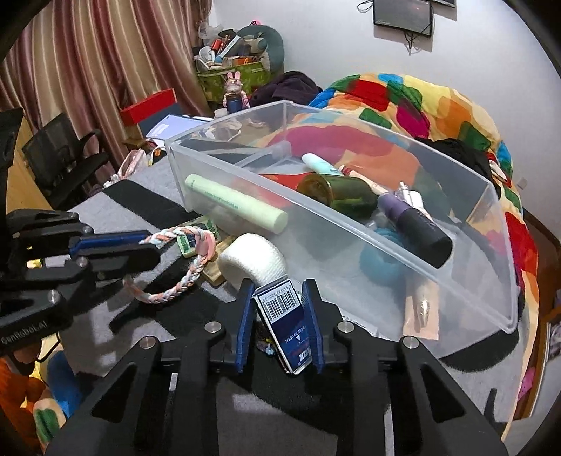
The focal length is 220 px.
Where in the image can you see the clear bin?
(456, 277)

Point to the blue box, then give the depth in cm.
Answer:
(286, 328), 10.4 cm

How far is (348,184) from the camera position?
14.8 cm

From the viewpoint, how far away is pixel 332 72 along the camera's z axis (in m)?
1.305

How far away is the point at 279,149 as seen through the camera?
26.3 centimetres

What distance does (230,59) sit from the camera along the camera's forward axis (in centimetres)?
123.6

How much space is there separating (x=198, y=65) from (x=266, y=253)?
206.9 cm

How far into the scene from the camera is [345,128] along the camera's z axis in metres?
0.205

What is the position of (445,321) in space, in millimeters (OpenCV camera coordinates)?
(81, 42, 73)

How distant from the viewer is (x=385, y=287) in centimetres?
9.0

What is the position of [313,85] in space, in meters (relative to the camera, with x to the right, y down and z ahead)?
(0.183, -0.711, 0.862)

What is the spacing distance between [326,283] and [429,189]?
0.519ft

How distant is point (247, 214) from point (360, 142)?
153 mm

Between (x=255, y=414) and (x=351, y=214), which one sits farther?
(x=351, y=214)

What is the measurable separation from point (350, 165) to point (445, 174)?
4.29 inches

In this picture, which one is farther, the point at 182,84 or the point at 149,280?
the point at 182,84

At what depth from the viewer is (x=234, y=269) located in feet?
0.401

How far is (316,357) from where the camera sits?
2.68 inches

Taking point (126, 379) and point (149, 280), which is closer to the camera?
point (126, 379)
